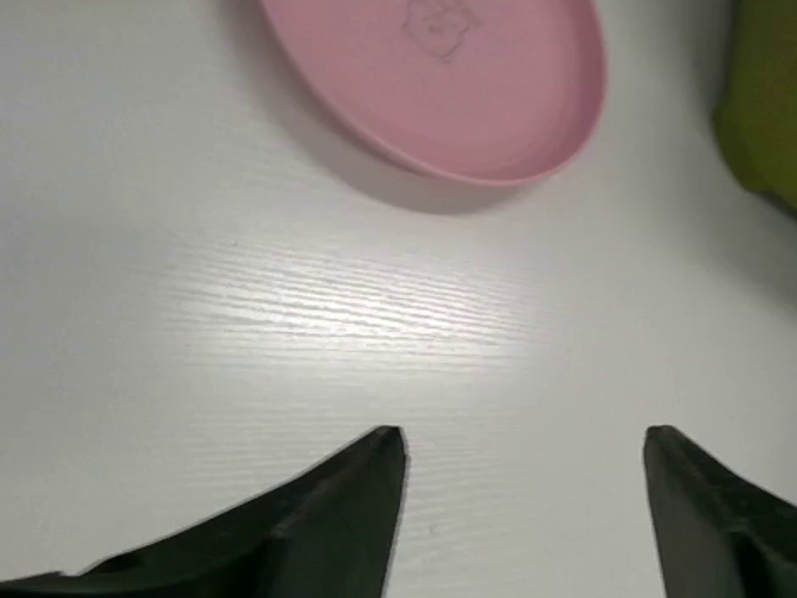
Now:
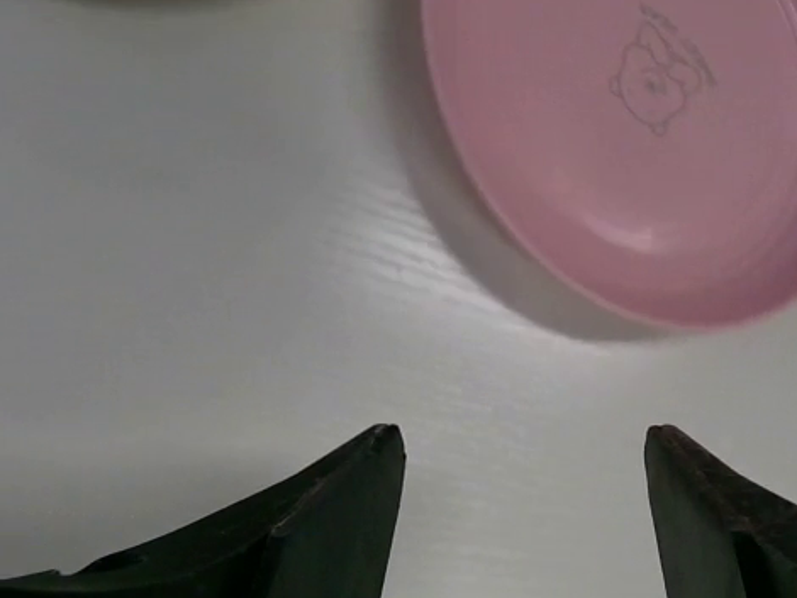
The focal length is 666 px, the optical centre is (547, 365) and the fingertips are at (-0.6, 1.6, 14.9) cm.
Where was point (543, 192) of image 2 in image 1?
[374, 111]
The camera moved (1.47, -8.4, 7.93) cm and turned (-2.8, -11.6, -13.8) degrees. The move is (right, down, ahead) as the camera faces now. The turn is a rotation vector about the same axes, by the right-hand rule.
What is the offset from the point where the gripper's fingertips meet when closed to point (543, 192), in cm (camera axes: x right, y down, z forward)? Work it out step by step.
Same point in image 1: (374, 111)
Lens distortion: small
Without the rotation = (374, 111) rotated by (2.8, 11.6, 13.8) degrees = (578, 61)
Disparity in y = 61 - 192 = -131 px
Pixels from centre = 61 - 365 = -304 px
Depth = (focal length · move down - pixels from centre · move ahead) / disparity = (666 · (-8.4) - (-304) · 7.93) / (-131) = (-5594.4 - (-2410.72)) / (-131) = -3183.68 / (-131) = 24.3 cm
Right of the camera = (x - centre x) · depth / focal length = (543 - 547) · 24.3 / 666 = -0.1 cm
Down from the camera = (y - centre y) · depth / focal length = (192 - 365) · 24.3 / 666 = -6.3 cm
Offset = (right, down, depth) - fingertips = (-0.1, -6.3, 24.3) - (-0.6, 1.6, 14.9) = (0.5, -7.9, 9.4) cm
Between the fingers? no
